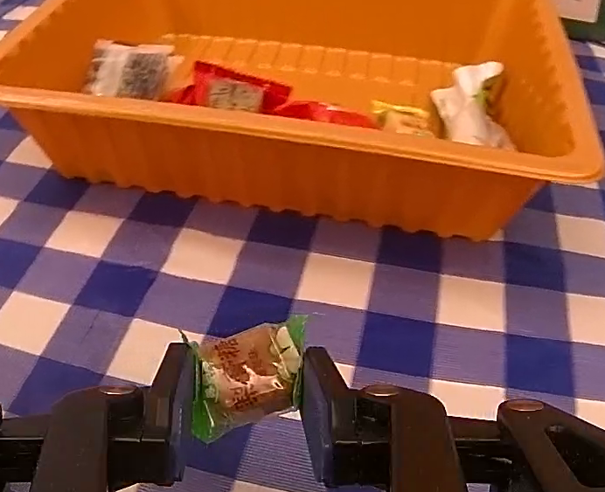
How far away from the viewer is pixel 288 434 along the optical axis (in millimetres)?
212

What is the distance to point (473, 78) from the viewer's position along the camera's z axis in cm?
33.8

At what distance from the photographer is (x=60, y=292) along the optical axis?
254mm

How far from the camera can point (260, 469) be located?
202 millimetres

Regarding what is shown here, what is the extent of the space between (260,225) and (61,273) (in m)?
0.089

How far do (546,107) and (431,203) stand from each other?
7.3cm

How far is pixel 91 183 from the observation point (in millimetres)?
309

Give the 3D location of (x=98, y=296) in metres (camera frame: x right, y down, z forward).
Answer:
(-0.081, 0.021, 0.253)

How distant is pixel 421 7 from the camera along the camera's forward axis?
385 mm

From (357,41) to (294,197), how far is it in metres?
0.166

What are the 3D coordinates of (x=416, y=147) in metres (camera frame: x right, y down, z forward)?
(0.041, -0.035, 0.229)

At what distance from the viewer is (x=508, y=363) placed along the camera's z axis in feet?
0.778

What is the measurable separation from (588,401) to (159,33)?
13.51 inches

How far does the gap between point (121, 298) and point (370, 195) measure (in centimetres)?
11.0

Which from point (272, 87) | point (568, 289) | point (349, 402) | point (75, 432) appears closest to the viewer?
point (75, 432)

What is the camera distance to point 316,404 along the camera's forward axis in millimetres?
109

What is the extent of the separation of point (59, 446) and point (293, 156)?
0.642 ft

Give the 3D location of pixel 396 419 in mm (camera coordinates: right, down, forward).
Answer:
(13, 24, 89)

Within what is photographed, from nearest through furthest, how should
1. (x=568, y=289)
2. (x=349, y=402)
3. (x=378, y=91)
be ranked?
(x=349, y=402), (x=568, y=289), (x=378, y=91)

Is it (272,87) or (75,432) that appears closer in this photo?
(75,432)

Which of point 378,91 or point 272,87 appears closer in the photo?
point 272,87

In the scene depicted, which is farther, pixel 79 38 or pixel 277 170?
pixel 79 38

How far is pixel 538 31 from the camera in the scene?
0.313 m
